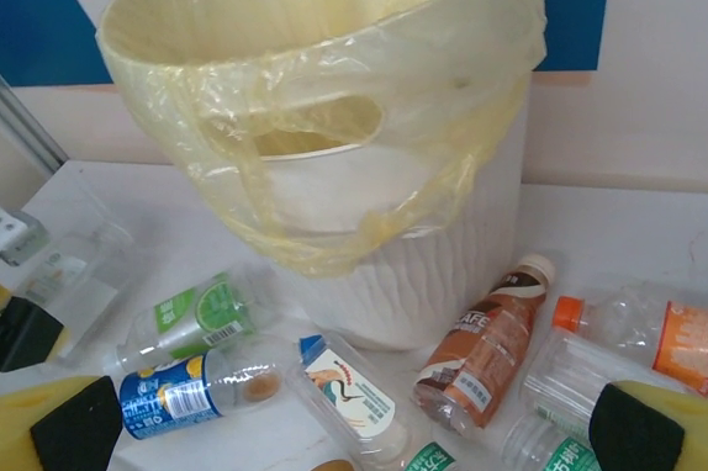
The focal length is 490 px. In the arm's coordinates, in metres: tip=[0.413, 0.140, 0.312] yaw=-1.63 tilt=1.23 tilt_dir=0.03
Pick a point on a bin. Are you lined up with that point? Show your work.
Bin: pixel (326, 57)
Where the gripper would land, going straight down: below the image
Gap right in the image ≈ -0.012 m
Gap up in the image ≈ 0.144 m
Image right, in the arm's axes = (cos(yaw), sin(yaw)) = (cos(-1.63), sin(-1.63)) = (-0.059, -0.998)
Image up, in the arm's axes = (-sin(yaw), cos(yaw)) = (0.998, -0.059)
Move = gap right × image right + gap up × image up = -0.012 × (-0.059, -0.998) + 0.144 × (0.998, -0.059) = (0.144, 0.003) m
Target = tip + move = (0.413, 0.140) + (0.144, 0.003) = (0.557, 0.143) m
Distance to move = √(0.144² + 0.003²) = 0.144 m
Lined up (within 0.02 m)? 0.144 ≥ 0.02, so no
